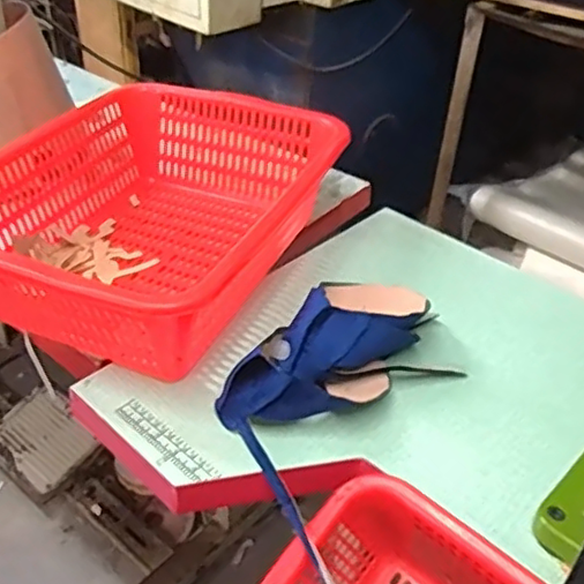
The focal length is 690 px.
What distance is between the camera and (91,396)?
2.081 ft

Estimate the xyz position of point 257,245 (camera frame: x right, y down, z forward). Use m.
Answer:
(-0.031, -0.043, 0.624)

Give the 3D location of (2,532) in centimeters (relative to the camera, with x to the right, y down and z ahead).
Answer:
(-57.2, 47.6, 134.1)

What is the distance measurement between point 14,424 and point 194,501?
0.992 m

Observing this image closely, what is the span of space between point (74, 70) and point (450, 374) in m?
0.947

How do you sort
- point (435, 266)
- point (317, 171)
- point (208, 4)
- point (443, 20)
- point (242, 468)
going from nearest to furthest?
1. point (242, 468)
2. point (317, 171)
3. point (435, 266)
4. point (208, 4)
5. point (443, 20)

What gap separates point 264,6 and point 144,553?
1.051 metres

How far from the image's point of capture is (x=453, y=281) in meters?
0.808

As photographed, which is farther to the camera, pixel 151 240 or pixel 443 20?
pixel 443 20

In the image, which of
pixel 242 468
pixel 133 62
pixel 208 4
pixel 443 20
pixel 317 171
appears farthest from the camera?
pixel 133 62

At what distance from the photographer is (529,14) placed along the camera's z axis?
127.2 centimetres

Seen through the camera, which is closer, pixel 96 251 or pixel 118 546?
pixel 96 251

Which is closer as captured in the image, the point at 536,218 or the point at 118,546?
the point at 118,546

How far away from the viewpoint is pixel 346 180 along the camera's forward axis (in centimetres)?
96.6

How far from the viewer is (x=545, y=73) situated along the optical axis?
203.7 cm

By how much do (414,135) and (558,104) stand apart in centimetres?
61.7

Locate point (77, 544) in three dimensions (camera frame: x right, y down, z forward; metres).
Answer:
(-0.412, 0.485, 1.312)

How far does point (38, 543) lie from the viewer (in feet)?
4.342

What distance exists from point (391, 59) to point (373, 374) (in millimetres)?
1115

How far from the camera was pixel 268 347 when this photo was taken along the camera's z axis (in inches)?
25.32

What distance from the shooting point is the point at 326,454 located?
60.6 cm

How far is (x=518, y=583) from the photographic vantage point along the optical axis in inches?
20.65

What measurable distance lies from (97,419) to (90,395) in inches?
1.11
